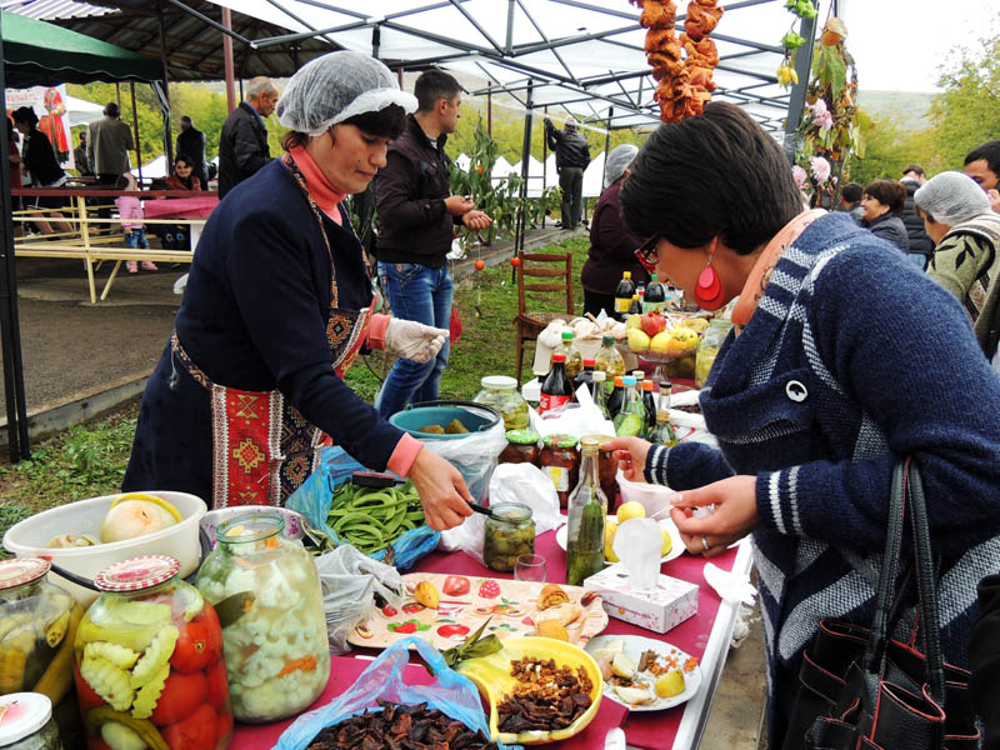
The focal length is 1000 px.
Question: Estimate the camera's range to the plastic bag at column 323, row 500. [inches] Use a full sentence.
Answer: The plastic bag at column 323, row 500 sits 66.2 in from the camera.

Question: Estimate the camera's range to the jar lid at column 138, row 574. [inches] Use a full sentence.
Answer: The jar lid at column 138, row 574 sits 40.5 in from the camera.

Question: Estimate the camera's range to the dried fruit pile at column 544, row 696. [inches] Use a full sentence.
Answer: The dried fruit pile at column 544, row 696 sits 49.6 in from the camera.

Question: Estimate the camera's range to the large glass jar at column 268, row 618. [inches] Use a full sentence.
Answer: The large glass jar at column 268, row 618 sits 45.1 in from the camera.

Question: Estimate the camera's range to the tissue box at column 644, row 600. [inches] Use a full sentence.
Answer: The tissue box at column 644, row 600 sits 59.4 in from the camera.

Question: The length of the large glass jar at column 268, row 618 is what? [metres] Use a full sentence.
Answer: The actual length of the large glass jar at column 268, row 618 is close to 0.233 m.

